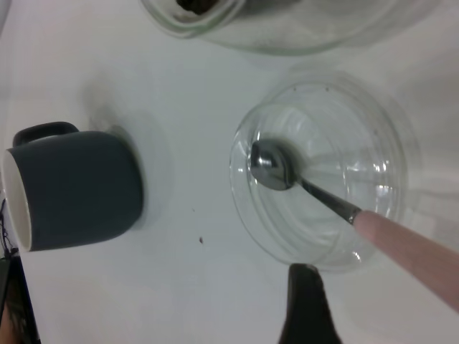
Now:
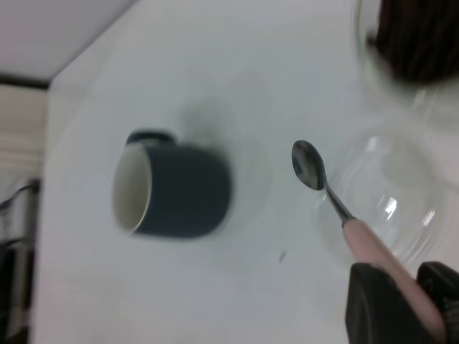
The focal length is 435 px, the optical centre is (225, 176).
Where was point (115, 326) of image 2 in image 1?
[90, 335]
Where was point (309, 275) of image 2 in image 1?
[230, 259]
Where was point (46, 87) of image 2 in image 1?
out of view
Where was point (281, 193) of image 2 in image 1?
[183, 166]
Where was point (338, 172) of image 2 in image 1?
[227, 129]
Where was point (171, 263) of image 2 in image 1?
[115, 263]
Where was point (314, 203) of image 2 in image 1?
[215, 173]
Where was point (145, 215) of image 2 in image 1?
[31, 231]
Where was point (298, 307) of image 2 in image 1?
[229, 298]
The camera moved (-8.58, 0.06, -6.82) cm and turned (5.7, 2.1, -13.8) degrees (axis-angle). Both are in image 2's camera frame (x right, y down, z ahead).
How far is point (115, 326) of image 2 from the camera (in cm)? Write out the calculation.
Match in image 1: (90, 335)
Lens distortion: small
Without the rotation = (90, 335) rotated by (-5.7, -2.1, 13.8) degrees = (25, 347)
Shift in x = 25 - 115 = -90 px
Pixels from centre = 25 - 225 = -200 px
Depth = (focal length * move right - pixels from centre * move ahead) / shift = (435 * (-8.58) - (-200) * (-6.82)) / (-90) = (-3732.3 - 1364) / (-90) = -5096.3 / (-90) = 56.6 cm
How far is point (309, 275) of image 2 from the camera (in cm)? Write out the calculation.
Match in image 1: (230, 259)
Lens distortion: small
Without the rotation = (230, 259) rotated by (-5.7, -2.1, 13.8) degrees = (188, 301)
Shift in x = 188 - 309 = -121 px
Pixels from centre = 188 - 225 = -37 px
Depth = (focal length * move right - pixels from centre * move ahead) / shift = (435 * (-8.58) - (-37) * (-6.82)) / (-121) = (-3732.3 - 252.34) / (-121) = -3984.64 / (-121) = 32.9 cm
